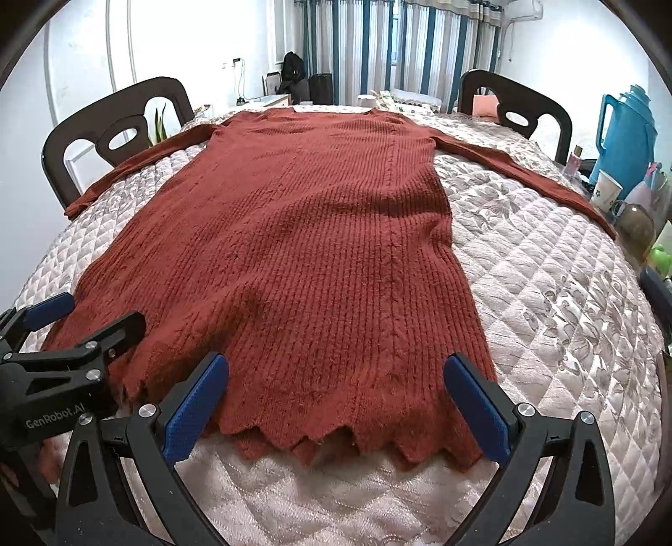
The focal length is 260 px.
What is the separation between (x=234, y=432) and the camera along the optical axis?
3.73 inches

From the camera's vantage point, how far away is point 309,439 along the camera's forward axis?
95 mm

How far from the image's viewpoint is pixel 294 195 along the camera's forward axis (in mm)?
214

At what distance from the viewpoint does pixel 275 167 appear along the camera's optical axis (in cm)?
25.9

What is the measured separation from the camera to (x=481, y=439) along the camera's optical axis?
0.223 feet

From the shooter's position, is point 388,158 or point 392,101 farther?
point 392,101

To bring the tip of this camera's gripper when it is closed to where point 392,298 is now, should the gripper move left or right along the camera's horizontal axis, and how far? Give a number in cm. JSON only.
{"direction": "right", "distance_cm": 3.3}

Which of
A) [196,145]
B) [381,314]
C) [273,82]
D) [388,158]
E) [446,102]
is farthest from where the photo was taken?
[446,102]

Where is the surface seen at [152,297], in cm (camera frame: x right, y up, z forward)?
(-12.2, -1.0, 14.4)

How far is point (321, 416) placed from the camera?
0.330ft

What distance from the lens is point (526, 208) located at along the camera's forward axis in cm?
23.9

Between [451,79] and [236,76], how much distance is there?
326.8cm

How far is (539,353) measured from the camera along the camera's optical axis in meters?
0.124

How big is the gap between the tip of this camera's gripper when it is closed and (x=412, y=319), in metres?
0.046

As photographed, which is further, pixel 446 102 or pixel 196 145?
pixel 446 102

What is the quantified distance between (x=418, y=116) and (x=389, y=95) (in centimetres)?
130.1

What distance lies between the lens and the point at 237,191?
0.741 ft

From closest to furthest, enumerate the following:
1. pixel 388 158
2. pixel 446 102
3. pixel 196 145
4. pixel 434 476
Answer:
pixel 434 476 < pixel 388 158 < pixel 196 145 < pixel 446 102

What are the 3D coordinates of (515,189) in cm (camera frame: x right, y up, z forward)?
(24.5, 12.5, 26.9)

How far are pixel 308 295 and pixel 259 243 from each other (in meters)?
0.056

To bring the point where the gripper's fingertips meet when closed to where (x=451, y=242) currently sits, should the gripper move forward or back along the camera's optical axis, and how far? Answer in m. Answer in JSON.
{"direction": "forward", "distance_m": 0.049}

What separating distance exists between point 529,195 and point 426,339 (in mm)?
294

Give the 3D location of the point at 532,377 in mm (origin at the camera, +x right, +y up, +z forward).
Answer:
(121, -58, 114)

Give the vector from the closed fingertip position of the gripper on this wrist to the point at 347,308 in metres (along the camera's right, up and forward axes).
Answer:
(0.007, 0.022, 0.012)

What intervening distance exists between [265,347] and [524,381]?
0.150 m

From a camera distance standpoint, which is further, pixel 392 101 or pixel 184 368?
pixel 392 101

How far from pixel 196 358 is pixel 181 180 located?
0.248 metres
